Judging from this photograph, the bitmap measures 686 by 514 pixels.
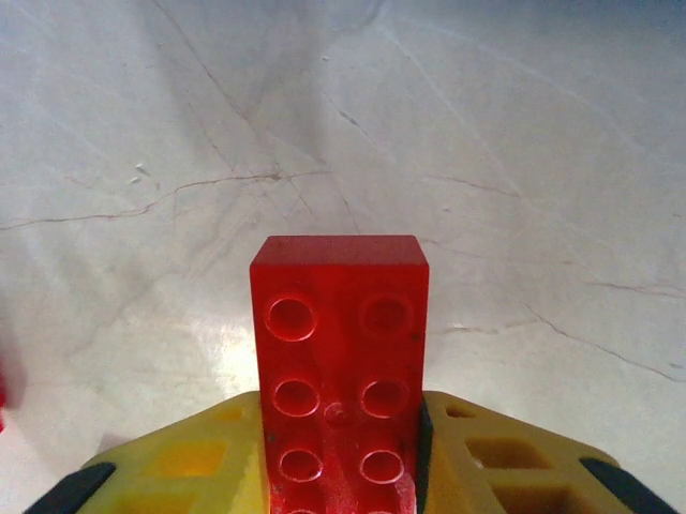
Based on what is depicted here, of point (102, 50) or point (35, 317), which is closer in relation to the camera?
point (102, 50)

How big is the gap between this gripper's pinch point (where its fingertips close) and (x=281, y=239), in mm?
42

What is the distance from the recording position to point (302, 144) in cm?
10.5

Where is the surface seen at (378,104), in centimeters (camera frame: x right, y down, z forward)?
(1.0, -3.7, 10.1)

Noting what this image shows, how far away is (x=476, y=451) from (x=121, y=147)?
106 mm

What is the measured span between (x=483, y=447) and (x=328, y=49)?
8.9 cm

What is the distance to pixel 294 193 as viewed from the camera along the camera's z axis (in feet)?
0.356

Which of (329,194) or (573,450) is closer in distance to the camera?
(573,450)

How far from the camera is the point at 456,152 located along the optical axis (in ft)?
0.341

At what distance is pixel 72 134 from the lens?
10.6 cm

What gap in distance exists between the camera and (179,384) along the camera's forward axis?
0.424ft

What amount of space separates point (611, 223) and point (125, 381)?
0.479 ft

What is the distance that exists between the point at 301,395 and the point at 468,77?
0.080m

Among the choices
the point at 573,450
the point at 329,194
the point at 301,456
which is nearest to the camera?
the point at 573,450

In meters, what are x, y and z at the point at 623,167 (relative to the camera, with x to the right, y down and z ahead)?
(0.071, -0.023, 0.103)

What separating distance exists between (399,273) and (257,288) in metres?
0.026

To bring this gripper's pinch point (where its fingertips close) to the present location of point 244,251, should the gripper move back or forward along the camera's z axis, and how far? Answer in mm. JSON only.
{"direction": "forward", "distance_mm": 22}

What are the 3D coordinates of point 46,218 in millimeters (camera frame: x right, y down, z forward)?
(-79, -11, 114)

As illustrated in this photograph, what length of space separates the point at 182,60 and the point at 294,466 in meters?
0.095

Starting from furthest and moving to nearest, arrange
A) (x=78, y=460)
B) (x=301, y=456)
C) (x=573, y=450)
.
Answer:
(x=78, y=460), (x=301, y=456), (x=573, y=450)

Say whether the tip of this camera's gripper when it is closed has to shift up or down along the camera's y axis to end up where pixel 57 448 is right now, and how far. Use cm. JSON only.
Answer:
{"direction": "down", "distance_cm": 2.8}

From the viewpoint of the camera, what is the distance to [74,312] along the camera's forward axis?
12.3 centimetres

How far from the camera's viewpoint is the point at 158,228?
113mm

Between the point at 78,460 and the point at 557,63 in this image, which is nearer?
the point at 557,63

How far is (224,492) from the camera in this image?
56 millimetres

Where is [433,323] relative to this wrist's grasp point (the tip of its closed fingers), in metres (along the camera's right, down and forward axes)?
(0.026, -0.017, 0.026)

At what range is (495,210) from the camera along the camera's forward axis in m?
0.108
